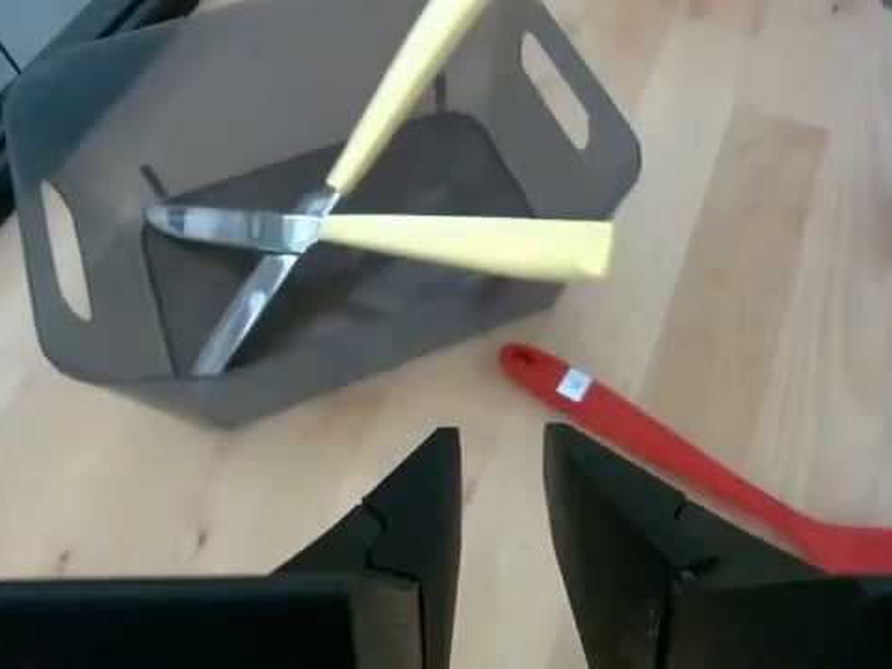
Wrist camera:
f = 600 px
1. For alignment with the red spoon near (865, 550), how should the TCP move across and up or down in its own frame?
right: 139mm, down: 86mm
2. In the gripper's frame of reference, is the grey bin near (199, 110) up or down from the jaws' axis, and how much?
up: 61mm
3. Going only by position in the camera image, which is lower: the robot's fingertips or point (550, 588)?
point (550, 588)
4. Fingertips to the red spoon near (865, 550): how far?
around 180mm
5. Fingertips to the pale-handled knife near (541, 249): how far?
around 96mm
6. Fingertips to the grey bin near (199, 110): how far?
around 224mm
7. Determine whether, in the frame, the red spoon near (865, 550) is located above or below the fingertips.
below
